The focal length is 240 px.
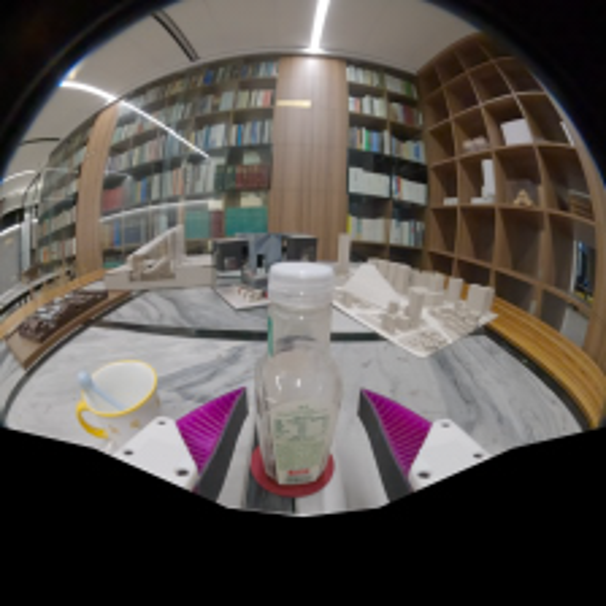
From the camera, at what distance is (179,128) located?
177.1cm

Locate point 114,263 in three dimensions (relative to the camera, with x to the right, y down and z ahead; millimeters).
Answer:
(-2313, -473, 2173)

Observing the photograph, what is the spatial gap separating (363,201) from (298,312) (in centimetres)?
266.4

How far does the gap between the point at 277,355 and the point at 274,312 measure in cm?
3.0

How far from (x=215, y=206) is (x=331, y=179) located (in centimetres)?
118.9

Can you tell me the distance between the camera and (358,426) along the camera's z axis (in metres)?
0.272

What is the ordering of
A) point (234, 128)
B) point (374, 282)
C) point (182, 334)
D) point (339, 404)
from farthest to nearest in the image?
point (234, 128)
point (374, 282)
point (182, 334)
point (339, 404)

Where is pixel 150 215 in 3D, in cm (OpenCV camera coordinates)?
(-168.5, -96.0, 206.5)

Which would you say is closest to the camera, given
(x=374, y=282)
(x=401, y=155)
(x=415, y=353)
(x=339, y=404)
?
(x=339, y=404)

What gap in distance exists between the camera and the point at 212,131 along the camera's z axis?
1.845 metres

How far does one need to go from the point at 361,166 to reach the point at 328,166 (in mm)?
522

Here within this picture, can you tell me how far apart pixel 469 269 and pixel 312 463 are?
2.456 meters

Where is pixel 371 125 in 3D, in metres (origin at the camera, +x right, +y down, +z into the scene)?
(0.800, -2.055, 2.086)

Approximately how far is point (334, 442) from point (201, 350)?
0.317 meters

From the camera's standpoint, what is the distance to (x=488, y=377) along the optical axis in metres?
0.339

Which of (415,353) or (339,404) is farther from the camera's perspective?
(415,353)

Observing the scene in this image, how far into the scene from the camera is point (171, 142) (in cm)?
181.5

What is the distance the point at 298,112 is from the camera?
1840mm

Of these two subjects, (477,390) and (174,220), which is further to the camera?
(174,220)

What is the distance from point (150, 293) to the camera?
2.575ft

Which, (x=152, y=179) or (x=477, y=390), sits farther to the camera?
(x=152, y=179)

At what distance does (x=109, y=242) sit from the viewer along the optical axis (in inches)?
81.92

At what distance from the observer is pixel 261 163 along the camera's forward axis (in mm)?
2155
